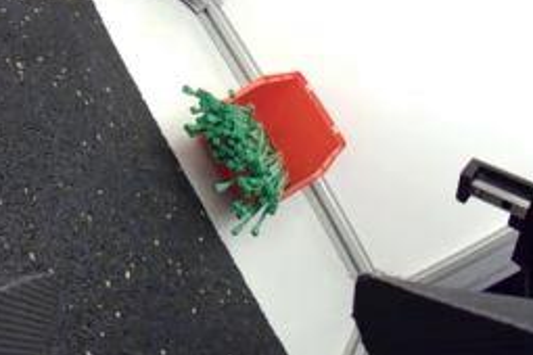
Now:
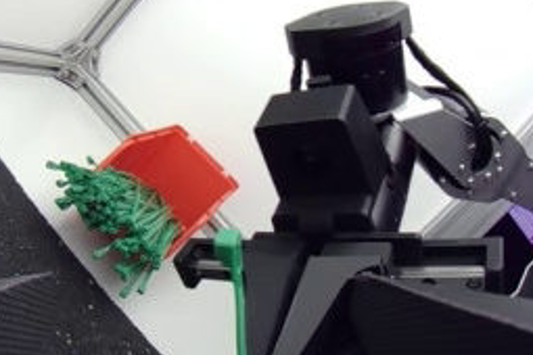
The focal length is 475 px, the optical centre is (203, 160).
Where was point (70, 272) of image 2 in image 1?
[185, 200]
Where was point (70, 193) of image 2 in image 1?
[202, 121]
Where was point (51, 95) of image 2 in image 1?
[172, 14]
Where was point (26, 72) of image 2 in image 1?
out of view
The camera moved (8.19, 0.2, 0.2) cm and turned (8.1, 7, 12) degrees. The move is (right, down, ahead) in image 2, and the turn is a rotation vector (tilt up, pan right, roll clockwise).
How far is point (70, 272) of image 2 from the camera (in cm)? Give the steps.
Same point in image 1: (185, 200)
Lens distortion: too large to triangulate
Estimated depth ≈ 49.6 cm
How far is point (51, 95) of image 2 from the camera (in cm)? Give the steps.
Same point in image 1: (172, 14)
Lens distortion: too large to triangulate
Estimated depth ≈ 82.2 cm
